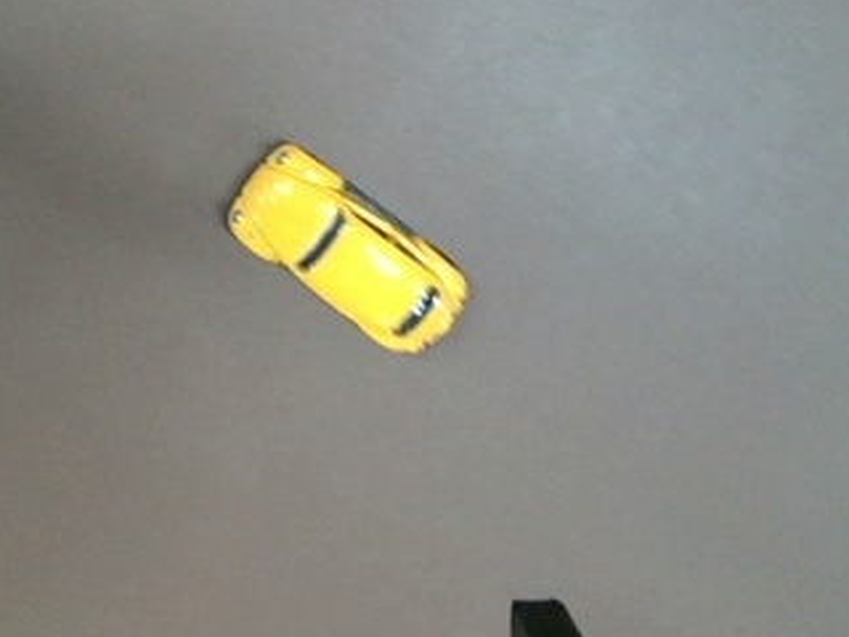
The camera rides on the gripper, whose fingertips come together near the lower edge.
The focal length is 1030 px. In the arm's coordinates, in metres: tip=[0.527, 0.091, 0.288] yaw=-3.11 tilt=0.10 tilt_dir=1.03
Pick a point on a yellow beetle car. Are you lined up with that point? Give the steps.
Yellow beetle car: pixel (293, 213)
Going straight down, the gripper lands at: (281, 264)
Error right in the image ≈ 0.005 m
Error up in the image ≈ 0.021 m
Image right, in the arm's axes = (cos(yaw), sin(yaw)) = (cos(-3.11), sin(-3.11)) = (-1.000, -0.032)
Image up, in the arm's axes = (-sin(yaw), cos(yaw)) = (0.032, -1.000)
Move = error right × image right + error up × image up = 0.005 × (-1.000, -0.032) + 0.021 × (0.032, -1.000) = (-0.004, -0.021) m
New position = tip + move = (0.527, 0.091) + (-0.004, -0.021) = (0.523, 0.070) m
Distance to move = √((-0.004)² + (-0.021)²) = 0.021 m
Lined up (within 0.02 m)? 0.021 ≥ 0.02, so no
